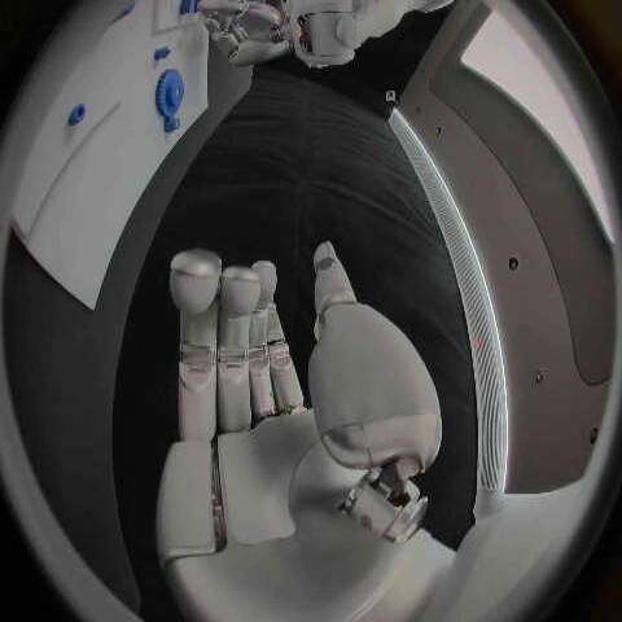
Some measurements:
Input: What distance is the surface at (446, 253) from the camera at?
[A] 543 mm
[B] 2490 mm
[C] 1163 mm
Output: C
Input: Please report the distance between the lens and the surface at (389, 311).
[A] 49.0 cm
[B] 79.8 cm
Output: B
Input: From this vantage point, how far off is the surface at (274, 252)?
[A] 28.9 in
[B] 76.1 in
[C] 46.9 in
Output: A
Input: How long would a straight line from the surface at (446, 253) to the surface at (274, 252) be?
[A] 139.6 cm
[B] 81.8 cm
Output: A
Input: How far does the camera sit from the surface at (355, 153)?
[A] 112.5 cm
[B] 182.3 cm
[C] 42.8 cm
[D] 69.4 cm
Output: A
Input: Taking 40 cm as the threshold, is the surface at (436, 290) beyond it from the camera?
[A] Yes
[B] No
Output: A
